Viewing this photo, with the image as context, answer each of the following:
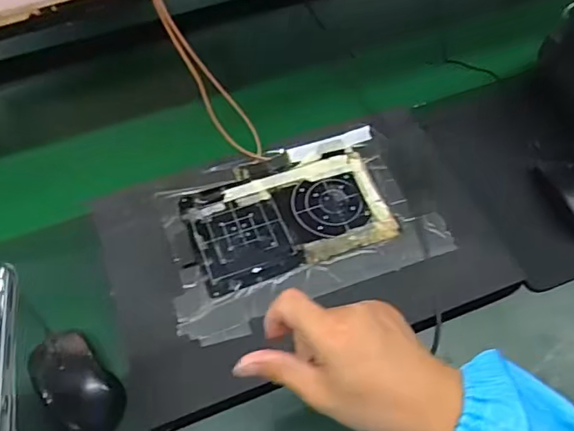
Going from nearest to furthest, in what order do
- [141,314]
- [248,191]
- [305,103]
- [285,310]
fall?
[285,310], [141,314], [248,191], [305,103]

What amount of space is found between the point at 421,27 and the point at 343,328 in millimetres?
534

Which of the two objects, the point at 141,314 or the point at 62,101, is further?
the point at 62,101

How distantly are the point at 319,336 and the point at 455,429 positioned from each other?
0.102 metres

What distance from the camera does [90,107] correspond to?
0.813m

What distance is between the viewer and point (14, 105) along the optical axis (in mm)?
792

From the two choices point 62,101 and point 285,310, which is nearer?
point 285,310

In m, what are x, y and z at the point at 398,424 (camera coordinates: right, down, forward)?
(0.071, 0.133, 0.341)

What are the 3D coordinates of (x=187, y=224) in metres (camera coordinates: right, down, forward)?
(-0.106, 0.010, 0.569)

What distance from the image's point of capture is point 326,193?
23.27 inches

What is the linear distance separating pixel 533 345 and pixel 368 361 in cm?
28.1

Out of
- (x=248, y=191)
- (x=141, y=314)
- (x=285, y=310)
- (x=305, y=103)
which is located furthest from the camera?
(x=305, y=103)

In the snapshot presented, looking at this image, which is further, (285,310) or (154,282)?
(154,282)

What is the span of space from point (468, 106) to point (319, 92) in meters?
0.207

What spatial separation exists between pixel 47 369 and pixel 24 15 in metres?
0.499

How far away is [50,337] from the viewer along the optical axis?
508 millimetres

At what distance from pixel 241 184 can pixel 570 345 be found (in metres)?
0.378

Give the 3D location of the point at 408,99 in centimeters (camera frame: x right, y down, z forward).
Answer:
(15.6, -14.8, 68.7)

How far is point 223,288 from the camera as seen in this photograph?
53.1 centimetres

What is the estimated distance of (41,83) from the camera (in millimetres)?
795

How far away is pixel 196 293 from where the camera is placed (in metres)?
0.526

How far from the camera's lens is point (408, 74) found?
2.336 feet

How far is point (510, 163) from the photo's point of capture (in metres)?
0.620
